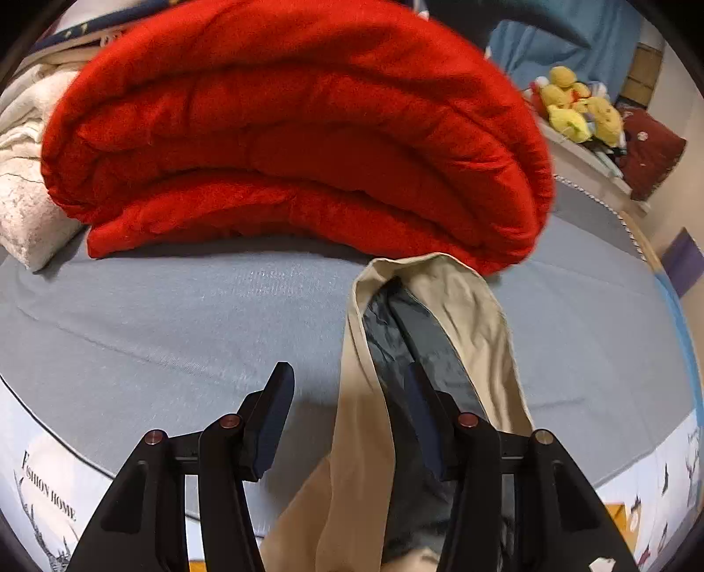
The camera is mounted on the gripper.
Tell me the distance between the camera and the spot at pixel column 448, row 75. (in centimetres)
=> The depth at the spot at pixel column 448, row 75 is 10.7 cm.
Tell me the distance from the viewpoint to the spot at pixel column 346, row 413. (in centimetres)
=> The spot at pixel column 346, row 413 has a depth from the camera of 14.4 cm.
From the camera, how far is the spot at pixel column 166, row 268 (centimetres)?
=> The estimated depth of the spot at pixel column 166, row 268 from the camera is 24.5 cm.
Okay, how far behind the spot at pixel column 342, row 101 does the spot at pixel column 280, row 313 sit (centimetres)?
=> The spot at pixel column 280, row 313 is farther from the camera than the spot at pixel column 342, row 101 by 11.0 cm.
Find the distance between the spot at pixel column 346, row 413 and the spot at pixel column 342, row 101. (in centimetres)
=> A straight line from the spot at pixel column 346, row 413 to the spot at pixel column 342, row 101 would be 18.2 cm long.
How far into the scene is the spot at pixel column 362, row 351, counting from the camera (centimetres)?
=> In camera coordinates, the spot at pixel column 362, row 351 has a depth of 15.2 cm.
